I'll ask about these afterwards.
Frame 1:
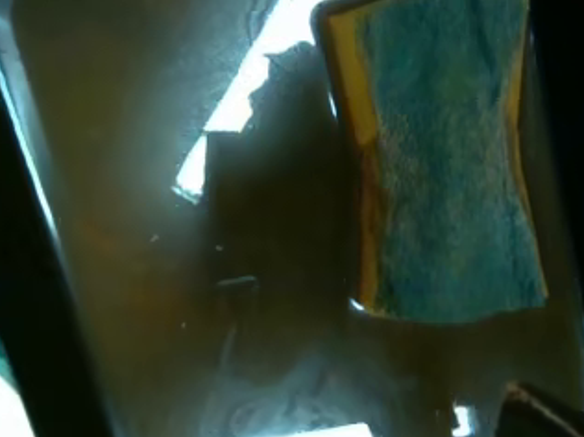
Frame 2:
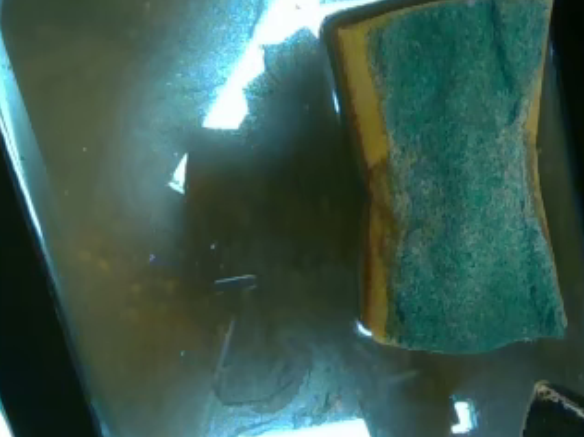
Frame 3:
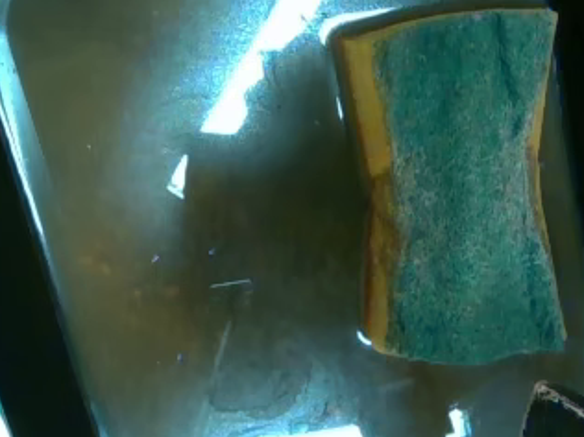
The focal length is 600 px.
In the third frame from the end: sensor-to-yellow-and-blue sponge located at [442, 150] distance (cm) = 17
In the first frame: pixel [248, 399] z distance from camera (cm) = 22
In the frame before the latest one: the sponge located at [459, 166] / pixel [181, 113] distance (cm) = 8
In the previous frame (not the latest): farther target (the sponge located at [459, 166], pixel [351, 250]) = pixel [351, 250]
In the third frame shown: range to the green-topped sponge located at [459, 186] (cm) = 16
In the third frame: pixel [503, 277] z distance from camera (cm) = 17
